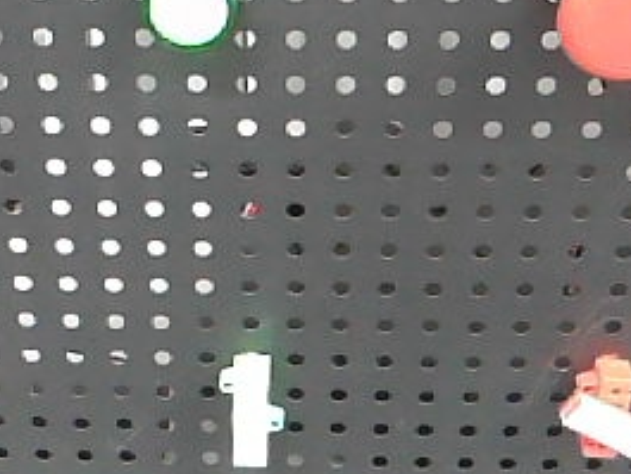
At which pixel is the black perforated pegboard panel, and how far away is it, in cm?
(113, 98), 37.5 cm
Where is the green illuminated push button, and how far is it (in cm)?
(189, 1), 34.6 cm
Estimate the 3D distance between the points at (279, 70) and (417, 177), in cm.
5.9
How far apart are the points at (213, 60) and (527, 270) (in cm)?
12.9
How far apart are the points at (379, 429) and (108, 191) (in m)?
0.138
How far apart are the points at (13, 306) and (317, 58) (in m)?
0.144
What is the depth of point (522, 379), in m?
0.421
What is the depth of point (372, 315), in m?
0.409
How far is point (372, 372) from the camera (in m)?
0.420
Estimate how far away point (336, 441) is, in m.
0.436
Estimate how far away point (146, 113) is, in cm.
37.7
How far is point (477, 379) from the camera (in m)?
0.419
